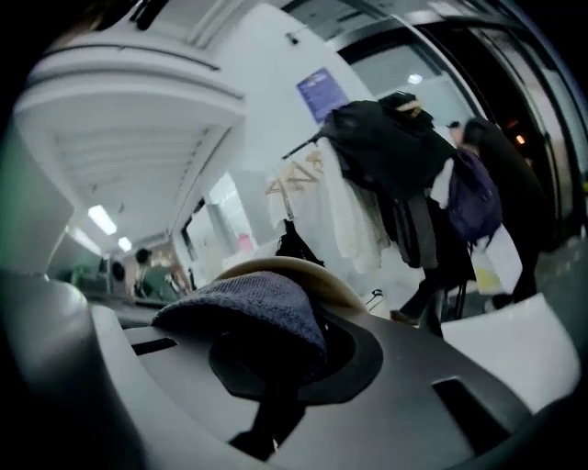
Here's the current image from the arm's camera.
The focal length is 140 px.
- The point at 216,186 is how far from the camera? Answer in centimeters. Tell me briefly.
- About 110.1 centimetres from the camera.
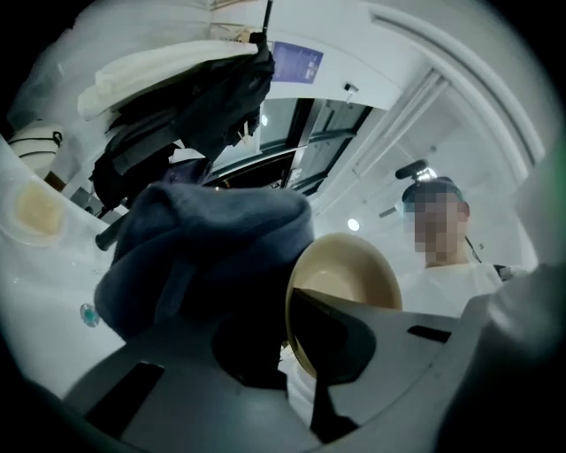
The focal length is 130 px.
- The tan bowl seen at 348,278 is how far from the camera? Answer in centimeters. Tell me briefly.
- About 13.5 centimetres from the camera.
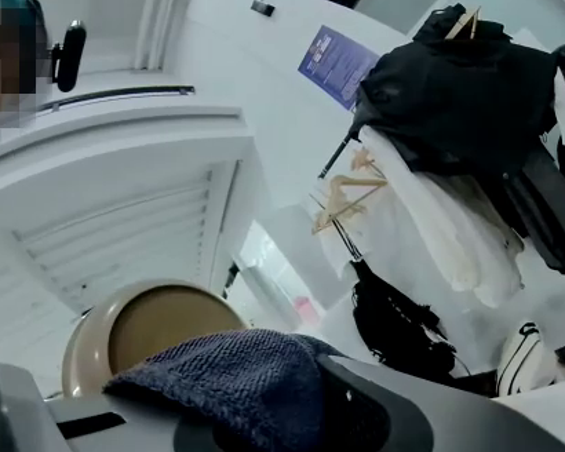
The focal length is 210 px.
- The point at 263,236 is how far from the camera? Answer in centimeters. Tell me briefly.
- About 119.0 centimetres from the camera.
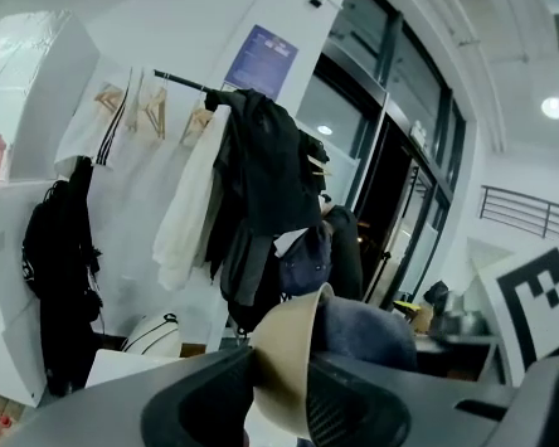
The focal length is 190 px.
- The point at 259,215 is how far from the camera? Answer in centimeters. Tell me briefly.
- About 63.4 centimetres from the camera.
